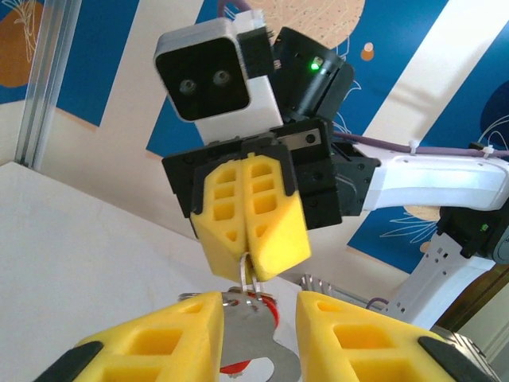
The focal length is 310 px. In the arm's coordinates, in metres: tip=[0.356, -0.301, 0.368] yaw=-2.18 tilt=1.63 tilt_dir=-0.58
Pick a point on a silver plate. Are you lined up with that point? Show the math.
Silver plate: pixel (254, 341)
Where the gripper would land if lowered straight down: below the picture
Gap right in the picture ≈ 0.012 m
Gap up in the picture ≈ 0.018 m
Picture right, in the arm's axes = (cos(yaw), sin(yaw)) = (cos(-2.18), sin(-2.18)) = (-0.572, -0.820)
Picture up, in the arm's axes = (-sin(yaw), cos(yaw)) = (0.820, -0.572)
Move = gap right * picture right + gap up * picture up = 0.012 * (-0.572, -0.820) + 0.018 * (0.820, -0.572) = (0.008, -0.020) m
New position = tip + move = (0.356, -0.301) + (0.008, -0.020) = (0.364, -0.321) m
Length of the move = sqrt(0.008^2 + (-0.020)^2) = 0.022 m
Lined up (within 0.02 m)? 0.022 >= 0.02, so no
